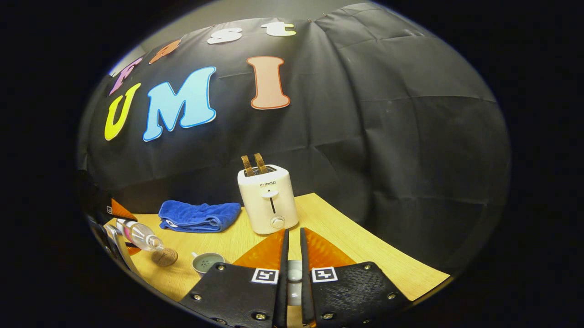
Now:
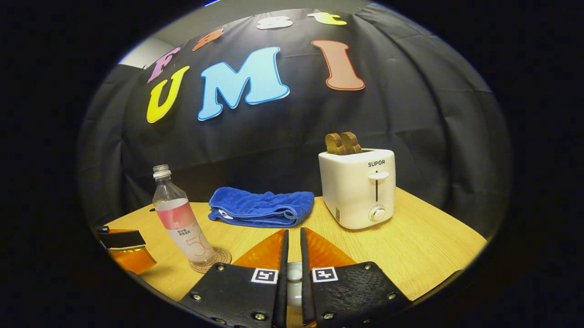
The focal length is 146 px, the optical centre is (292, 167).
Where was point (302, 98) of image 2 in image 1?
[228, 119]
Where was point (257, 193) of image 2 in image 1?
[195, 205]
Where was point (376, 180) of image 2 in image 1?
[269, 197]
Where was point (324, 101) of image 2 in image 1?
[248, 120]
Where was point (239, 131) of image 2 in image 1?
[175, 151]
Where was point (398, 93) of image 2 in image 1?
[322, 108]
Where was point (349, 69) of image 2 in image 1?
[276, 87]
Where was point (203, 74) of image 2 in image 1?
[150, 93]
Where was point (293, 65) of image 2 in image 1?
[224, 87]
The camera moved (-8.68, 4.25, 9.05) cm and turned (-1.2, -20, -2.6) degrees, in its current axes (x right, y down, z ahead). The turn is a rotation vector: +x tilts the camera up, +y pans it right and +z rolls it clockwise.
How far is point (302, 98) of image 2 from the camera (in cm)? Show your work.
Match in image 1: (228, 119)
Lens distortion: too large to triangulate
Estimated depth ≈ 42.9 cm
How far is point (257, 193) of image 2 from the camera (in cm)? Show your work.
Match in image 1: (195, 205)
Lens distortion: too large to triangulate
Estimated depth ≈ 49.4 cm
